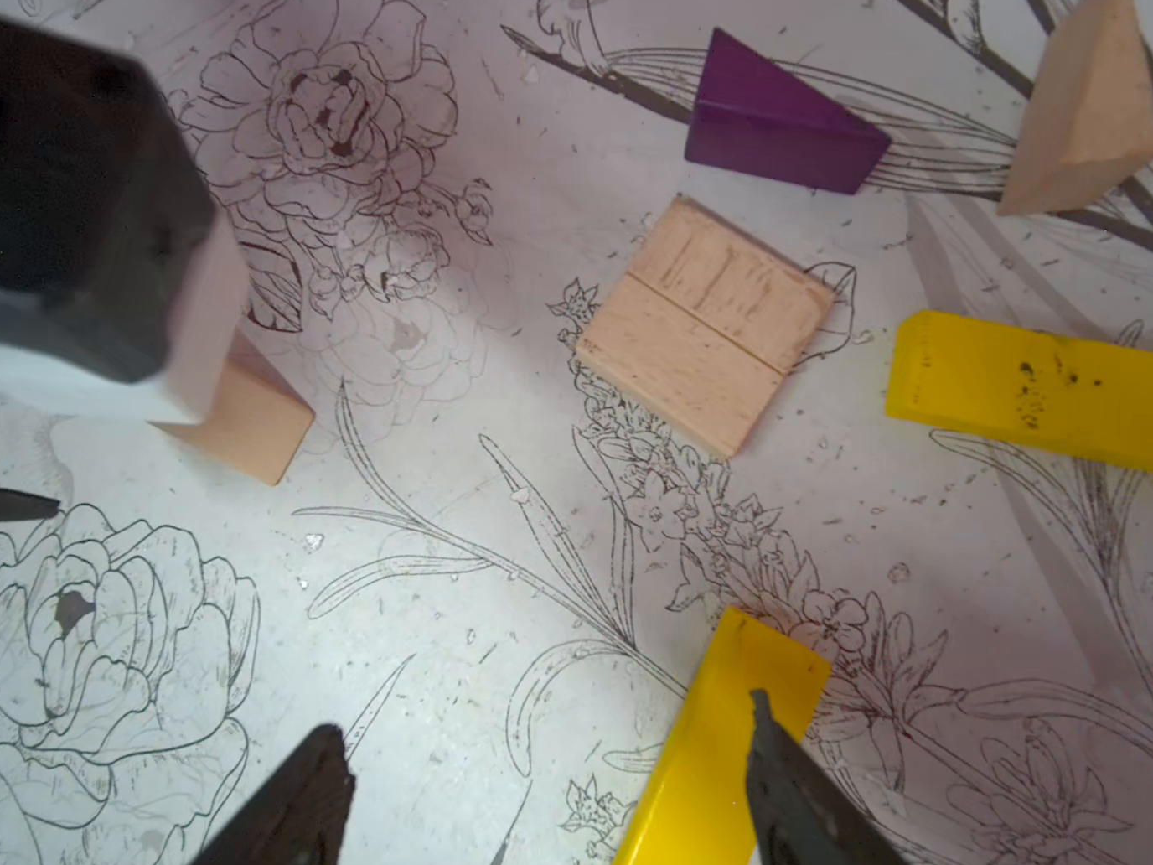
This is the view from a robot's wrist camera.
Q: A caption banner slides in from one edge of the photo. From which edge, top or bottom, must it come to cover the yellow bar at (1102, 401) before the pale wooden block at (1090, 126)?
A: Bottom.
Q: If motion from the pale wooden block at (1090, 126)'s position to the wooden square at (700, 332)'s position continued one more equal step, would it end up to the right or left of the wooden square at (700, 332)?
A: Left.
Q: For a narrow frame that holds only half the photo, right or left, which half should go in so the yellow bar at (1102, 401) is excluded?
A: Left.
Q: When shrinking the frame from the left edge only, which survives the crop longest, the wooden square at (700, 332) or the yellow bar at (1102, 401)?
A: The yellow bar.
Q: Trimming the image upward from its lower edge, which of the pale wooden block at (1090, 126) or the yellow bar at (1102, 401) is the last to be trimmed off?
A: The pale wooden block.
